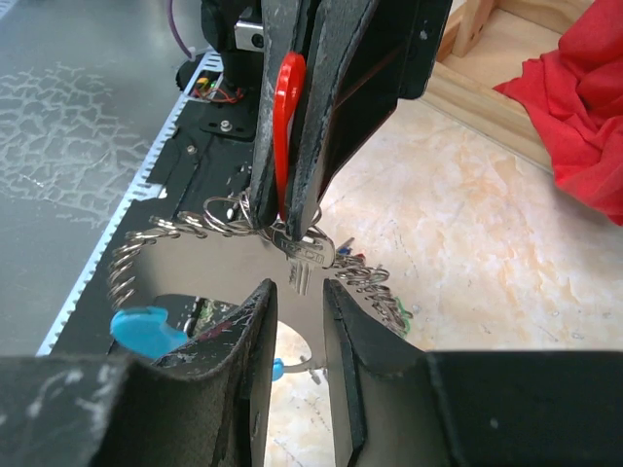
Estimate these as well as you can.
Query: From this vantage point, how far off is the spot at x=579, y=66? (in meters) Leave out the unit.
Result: 0.398
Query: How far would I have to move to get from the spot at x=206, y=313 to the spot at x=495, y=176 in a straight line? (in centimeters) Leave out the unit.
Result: 34.6
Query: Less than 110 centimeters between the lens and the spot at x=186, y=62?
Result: Yes
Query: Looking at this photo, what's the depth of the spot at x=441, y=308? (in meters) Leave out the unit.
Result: 0.361
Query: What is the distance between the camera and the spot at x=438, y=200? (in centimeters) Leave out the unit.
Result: 41.4
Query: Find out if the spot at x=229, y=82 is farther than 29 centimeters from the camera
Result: Yes
